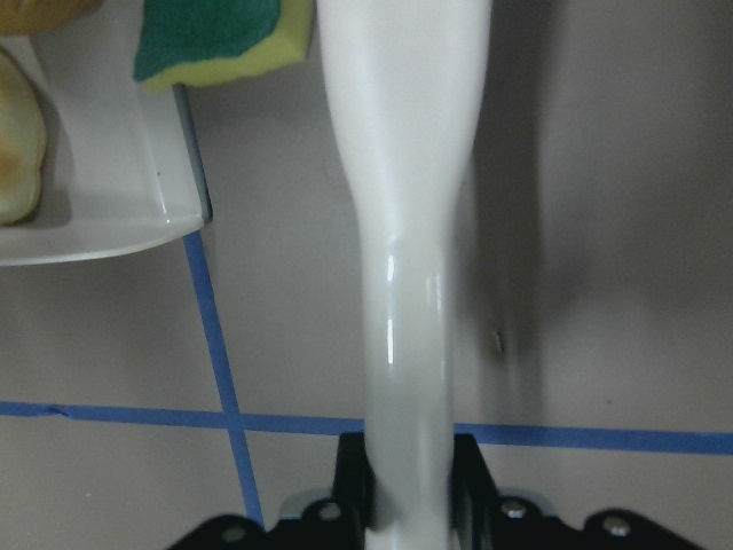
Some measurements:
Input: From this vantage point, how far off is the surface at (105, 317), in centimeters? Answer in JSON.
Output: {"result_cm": 28.4}
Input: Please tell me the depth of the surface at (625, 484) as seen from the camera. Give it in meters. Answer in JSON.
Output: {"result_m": 0.223}
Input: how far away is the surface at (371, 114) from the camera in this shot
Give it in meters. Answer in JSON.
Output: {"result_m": 0.129}
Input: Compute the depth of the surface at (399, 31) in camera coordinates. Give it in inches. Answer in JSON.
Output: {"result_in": 4.9}
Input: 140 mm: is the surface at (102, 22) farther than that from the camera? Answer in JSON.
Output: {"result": true}
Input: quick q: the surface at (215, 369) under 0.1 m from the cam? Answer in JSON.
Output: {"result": false}
